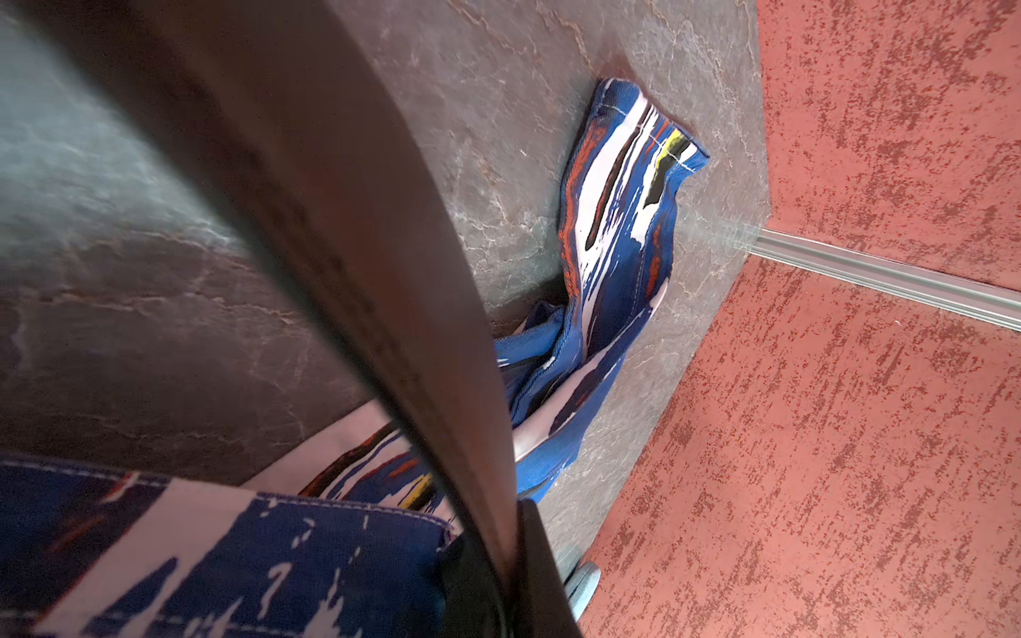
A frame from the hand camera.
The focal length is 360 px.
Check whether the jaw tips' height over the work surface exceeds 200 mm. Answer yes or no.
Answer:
no
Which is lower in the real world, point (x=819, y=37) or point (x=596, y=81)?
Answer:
point (x=596, y=81)
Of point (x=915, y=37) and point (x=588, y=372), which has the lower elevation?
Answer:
point (x=588, y=372)
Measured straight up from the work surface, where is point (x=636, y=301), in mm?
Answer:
approximately 21 mm
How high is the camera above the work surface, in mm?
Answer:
approximately 142 mm
